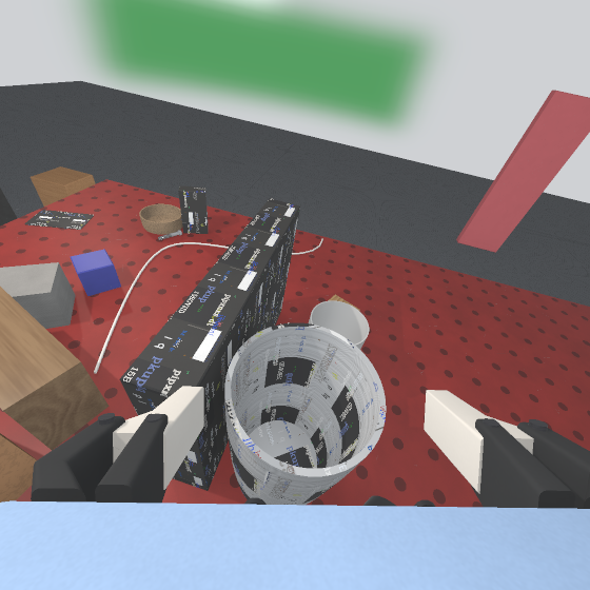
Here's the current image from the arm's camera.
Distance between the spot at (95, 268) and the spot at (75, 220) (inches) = 8
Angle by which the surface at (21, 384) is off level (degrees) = 0
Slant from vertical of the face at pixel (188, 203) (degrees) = 0
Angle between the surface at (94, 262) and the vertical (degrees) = 89
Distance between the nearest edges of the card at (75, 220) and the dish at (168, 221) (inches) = 3
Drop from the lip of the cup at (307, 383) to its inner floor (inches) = 6
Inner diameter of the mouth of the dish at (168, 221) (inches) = 3
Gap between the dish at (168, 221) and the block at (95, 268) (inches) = 5
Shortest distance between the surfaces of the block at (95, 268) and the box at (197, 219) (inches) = 6
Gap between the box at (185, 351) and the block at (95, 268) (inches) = 8
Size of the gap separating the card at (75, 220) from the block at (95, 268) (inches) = 5
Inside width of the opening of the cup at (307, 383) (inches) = 4
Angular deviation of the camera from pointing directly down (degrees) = 48
